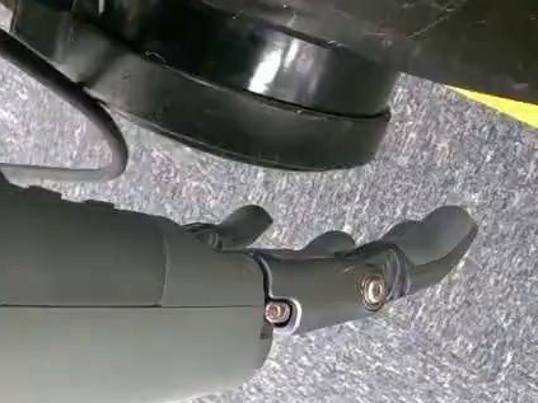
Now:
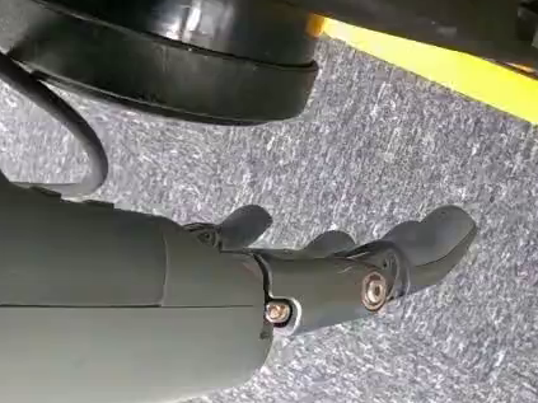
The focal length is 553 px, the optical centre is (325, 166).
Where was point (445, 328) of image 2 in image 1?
[455, 329]
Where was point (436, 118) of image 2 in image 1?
[452, 125]
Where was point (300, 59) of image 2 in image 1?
[372, 109]
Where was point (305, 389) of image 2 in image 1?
[315, 385]
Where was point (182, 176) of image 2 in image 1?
[195, 173]
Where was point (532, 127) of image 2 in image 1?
out of view
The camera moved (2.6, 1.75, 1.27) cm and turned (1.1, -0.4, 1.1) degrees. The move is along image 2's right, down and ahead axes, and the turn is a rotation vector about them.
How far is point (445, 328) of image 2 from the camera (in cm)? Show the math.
Match in image 1: (455, 329)
Lens distortion: small
Without the rotation = (455, 329) rotated by (-1.1, 0.4, -1.1) degrees = (463, 338)
Shift in x = 463 - 445 = 18 px
Pixels from centre = 463 - 325 = 138 px
Depth = (focal length * move right - pixels from centre * move ahead) / shift = (553 * 2.6 - 138 * 1.27) / 18 = (1437.8 - 175.26) / 18 = 1262.54 / 18 = 70.1 cm
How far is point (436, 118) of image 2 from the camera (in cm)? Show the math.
Match in image 1: (452, 125)
Lens distortion: small
Without the rotation = (452, 125) rotated by (-1.1, 0.4, -1.1) degrees = (455, 133)
Shift in x = 455 - 436 = 19 px
Pixels from centre = 455 - 325 = 130 px
Depth = (focal length * move right - pixels from centre * move ahead) / shift = (553 * 2.6 - 130 * 1.27) / 19 = (1437.8 - 165.1) / 19 = 1272.7 / 19 = 67.0 cm
